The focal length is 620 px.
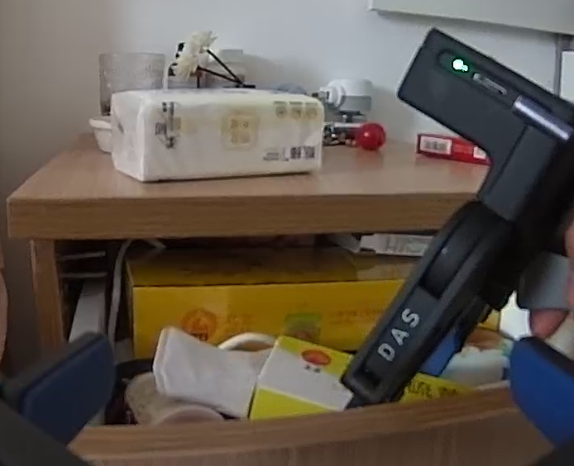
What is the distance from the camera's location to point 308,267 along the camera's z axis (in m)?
0.416

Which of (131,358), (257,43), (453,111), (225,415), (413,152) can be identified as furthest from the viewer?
(257,43)

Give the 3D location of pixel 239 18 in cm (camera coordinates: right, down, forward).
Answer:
(-6.2, -27.2, 74.5)

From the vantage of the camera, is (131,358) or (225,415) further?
(131,358)

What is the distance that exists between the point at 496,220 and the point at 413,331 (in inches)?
1.91

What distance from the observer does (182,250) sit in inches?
17.04

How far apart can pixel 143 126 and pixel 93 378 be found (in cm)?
26.3

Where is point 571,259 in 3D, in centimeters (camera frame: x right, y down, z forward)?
(10.5, 1.1, 20.9)

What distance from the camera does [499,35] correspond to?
0.822m

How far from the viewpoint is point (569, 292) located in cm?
21.6

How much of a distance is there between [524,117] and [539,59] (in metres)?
0.750

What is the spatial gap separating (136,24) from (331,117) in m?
0.273

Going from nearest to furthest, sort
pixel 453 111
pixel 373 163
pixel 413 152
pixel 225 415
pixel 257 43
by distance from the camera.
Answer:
pixel 453 111, pixel 225 415, pixel 373 163, pixel 413 152, pixel 257 43

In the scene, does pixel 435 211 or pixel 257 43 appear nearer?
pixel 435 211

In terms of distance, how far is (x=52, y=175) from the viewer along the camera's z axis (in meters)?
0.404

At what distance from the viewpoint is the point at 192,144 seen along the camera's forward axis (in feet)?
1.252

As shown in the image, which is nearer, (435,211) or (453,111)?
(453,111)

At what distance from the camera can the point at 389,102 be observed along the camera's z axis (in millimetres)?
818

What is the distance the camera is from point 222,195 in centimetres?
34.9

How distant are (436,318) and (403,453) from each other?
0.054m

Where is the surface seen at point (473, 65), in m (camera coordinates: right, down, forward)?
(0.067, -0.060, 0.207)

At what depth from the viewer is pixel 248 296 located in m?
0.370

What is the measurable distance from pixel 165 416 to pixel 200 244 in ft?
0.568
